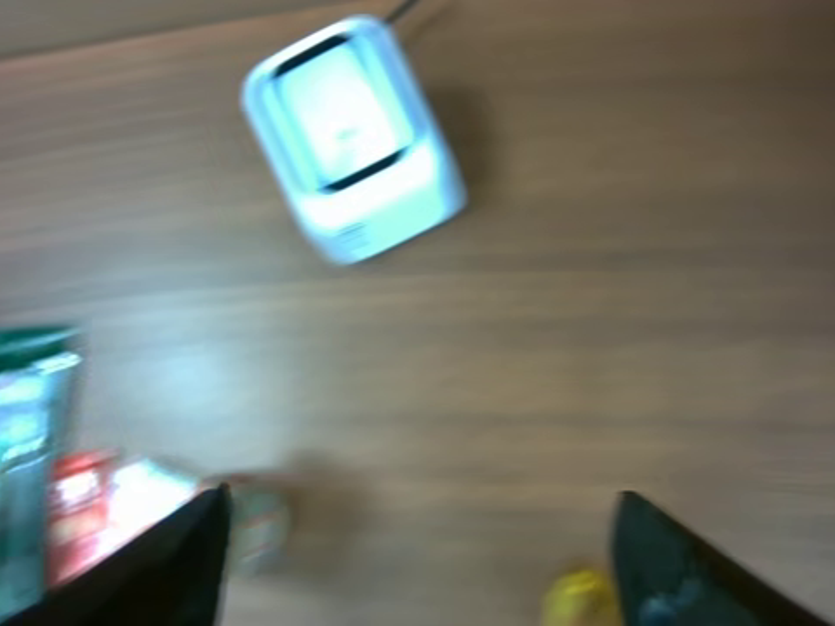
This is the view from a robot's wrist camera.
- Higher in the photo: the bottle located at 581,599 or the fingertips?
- The fingertips are higher in the photo.
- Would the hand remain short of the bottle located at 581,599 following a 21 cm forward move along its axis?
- No.
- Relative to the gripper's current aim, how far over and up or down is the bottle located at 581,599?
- Move the gripper 9.2 cm to the right and 21.6 cm down.
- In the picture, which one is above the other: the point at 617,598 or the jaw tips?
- In the picture, the jaw tips are above the point at 617,598.
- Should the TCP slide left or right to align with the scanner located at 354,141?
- The scanner located at 354,141? left.
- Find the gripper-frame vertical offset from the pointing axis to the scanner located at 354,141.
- You need 2.3 cm up.
